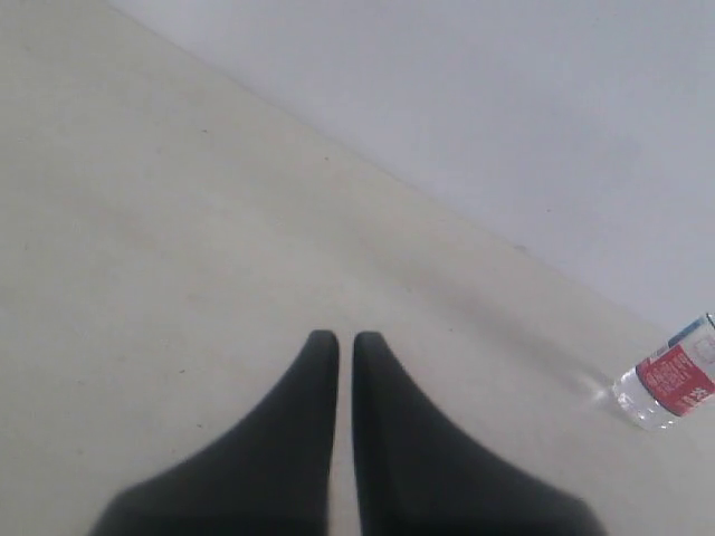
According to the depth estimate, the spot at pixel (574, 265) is 73.3 cm from the camera.
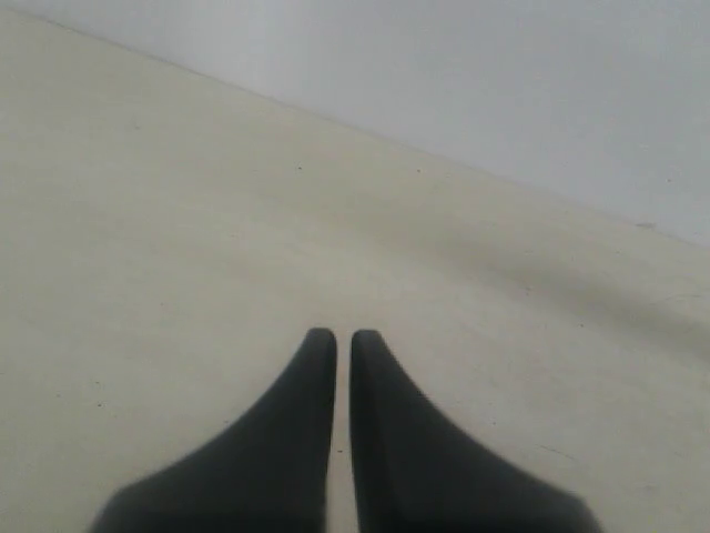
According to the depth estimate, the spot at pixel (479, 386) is 37.9 cm from the camera.
